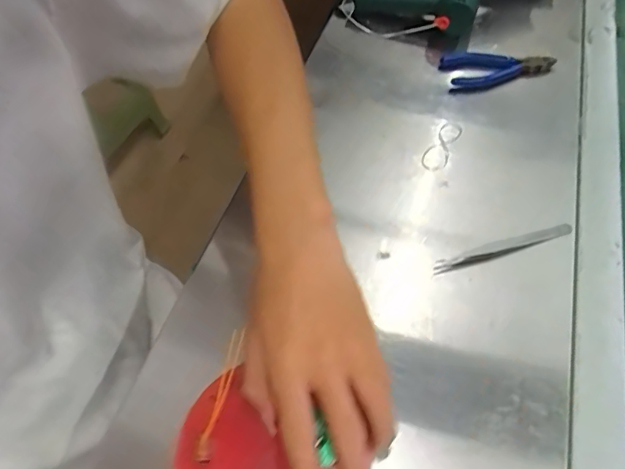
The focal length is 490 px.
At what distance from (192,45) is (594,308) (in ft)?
1.176

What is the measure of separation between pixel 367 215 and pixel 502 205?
0.402 feet

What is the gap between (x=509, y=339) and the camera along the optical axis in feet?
1.225

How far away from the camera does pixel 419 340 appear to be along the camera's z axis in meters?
0.425

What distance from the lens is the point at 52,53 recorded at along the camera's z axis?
1.003ft

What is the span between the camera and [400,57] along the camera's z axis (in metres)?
0.594

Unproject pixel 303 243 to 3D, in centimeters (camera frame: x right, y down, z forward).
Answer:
(-0.5, 0.6, 31.5)

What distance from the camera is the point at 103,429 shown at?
1.374ft

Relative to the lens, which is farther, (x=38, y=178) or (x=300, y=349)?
(x=38, y=178)

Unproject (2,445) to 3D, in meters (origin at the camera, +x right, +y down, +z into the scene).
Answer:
(-0.214, 0.146, 0.345)

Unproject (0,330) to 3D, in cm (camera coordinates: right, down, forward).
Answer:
(-20.6, 6.5, 33.6)

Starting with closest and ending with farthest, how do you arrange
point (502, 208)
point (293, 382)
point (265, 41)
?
1. point (293, 382)
2. point (265, 41)
3. point (502, 208)

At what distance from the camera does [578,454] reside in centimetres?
31.4

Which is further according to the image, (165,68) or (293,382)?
(165,68)

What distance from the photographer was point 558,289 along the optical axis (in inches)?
14.91

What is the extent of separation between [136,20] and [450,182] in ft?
0.935

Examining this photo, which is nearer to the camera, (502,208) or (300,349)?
(300,349)

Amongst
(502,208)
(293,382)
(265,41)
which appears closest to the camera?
(293,382)

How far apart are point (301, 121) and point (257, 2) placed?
96 mm

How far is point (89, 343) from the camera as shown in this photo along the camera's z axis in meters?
0.414

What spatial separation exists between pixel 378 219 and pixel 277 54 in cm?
15.7

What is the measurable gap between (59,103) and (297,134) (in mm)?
153

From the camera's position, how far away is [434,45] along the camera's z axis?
0.564m
